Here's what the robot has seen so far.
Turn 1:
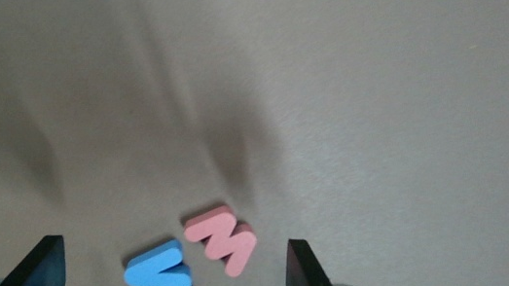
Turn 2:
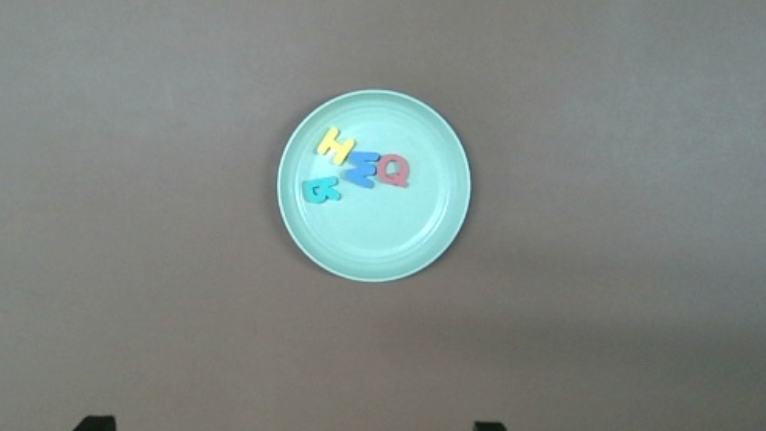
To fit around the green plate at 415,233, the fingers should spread 0.20 m.
